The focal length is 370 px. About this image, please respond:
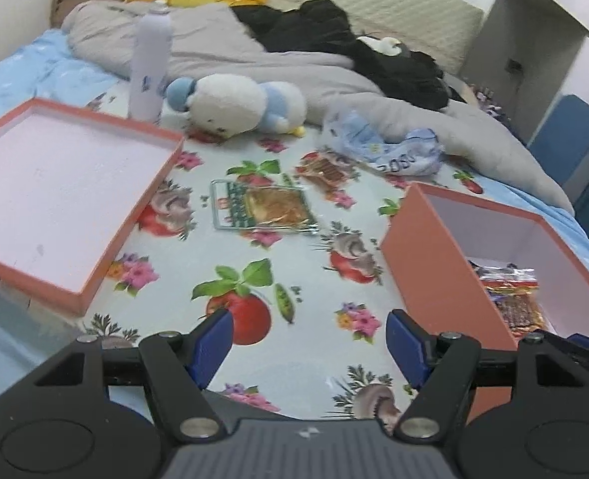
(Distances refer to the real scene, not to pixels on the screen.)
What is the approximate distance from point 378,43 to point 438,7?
0.643 meters

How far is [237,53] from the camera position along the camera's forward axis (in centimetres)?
85.3

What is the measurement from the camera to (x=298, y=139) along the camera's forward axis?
740 mm

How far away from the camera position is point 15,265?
0.323 m

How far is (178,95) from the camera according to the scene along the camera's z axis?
594mm

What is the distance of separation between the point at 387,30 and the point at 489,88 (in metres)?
0.797

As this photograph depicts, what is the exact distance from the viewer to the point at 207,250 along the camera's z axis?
44.4cm

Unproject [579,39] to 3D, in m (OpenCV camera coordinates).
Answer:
(1.579, -1.113, 1.399)

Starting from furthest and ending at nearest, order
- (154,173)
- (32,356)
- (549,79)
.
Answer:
(549,79) > (154,173) > (32,356)

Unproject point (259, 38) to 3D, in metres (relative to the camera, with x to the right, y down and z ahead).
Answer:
(-0.117, -0.630, 1.054)

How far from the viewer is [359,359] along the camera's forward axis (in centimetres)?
38.4

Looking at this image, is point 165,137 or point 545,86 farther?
point 545,86

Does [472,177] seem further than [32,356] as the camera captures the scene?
Yes

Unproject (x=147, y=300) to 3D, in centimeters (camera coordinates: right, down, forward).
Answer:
(-15.1, 6.3, 36.0)

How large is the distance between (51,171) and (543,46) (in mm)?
2491

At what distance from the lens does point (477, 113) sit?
48.60 inches

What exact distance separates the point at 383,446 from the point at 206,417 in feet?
0.108

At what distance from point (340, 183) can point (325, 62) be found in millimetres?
453

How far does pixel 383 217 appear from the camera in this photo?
62.7cm

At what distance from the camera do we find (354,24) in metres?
1.807

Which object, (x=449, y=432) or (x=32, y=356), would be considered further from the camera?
(x=32, y=356)

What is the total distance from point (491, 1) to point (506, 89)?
588 millimetres

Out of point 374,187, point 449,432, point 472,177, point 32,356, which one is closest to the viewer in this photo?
point 449,432
